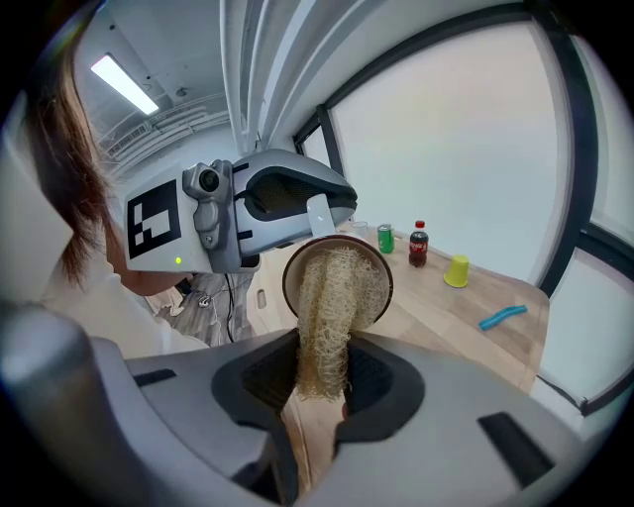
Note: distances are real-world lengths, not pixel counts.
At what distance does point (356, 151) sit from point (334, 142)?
294 millimetres

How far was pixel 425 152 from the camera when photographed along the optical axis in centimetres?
63.7

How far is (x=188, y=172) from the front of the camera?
0.275ft

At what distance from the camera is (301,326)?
101mm

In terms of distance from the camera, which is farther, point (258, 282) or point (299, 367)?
point (258, 282)

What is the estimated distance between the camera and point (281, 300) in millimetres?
497

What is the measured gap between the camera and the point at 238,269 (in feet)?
0.381

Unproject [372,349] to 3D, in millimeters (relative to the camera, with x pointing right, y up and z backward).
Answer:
(30, -50, -71)

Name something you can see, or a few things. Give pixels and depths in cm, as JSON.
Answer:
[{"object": "loofah scrubber", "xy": [332, 308], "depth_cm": 9.7}, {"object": "cup", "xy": [387, 280], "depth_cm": 10.7}]

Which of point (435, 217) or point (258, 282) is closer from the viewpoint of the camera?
point (258, 282)

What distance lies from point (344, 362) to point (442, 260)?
1.889 ft

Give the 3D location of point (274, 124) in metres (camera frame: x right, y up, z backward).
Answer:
(-0.559, 1.705, -1.528)

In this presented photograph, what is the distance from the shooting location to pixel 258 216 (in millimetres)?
116

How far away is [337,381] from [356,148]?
1.459 meters

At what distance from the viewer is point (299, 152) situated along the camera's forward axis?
1972 mm

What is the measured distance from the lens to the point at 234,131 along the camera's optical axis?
4.853ft

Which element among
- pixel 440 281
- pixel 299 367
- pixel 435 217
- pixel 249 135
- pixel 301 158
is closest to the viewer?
pixel 299 367

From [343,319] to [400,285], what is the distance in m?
0.411
